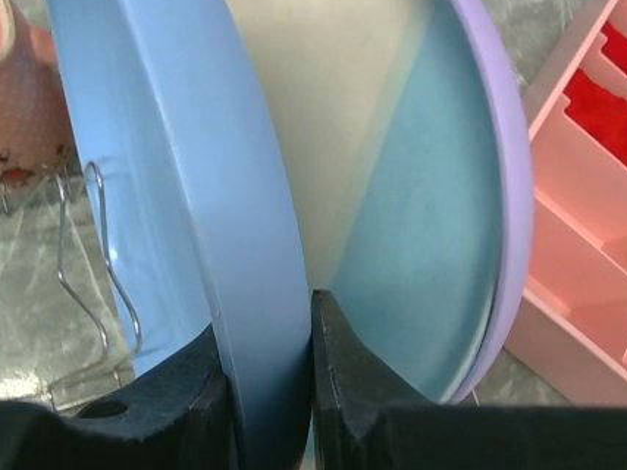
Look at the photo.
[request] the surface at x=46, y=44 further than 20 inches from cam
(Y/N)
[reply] N
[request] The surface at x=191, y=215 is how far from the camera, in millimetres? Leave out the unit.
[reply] 89
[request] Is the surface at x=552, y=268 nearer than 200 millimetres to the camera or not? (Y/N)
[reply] N
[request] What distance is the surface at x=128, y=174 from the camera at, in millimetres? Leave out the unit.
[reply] 236
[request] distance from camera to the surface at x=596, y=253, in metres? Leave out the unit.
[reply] 0.331
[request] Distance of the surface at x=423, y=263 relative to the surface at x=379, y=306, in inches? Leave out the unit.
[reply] 1.0
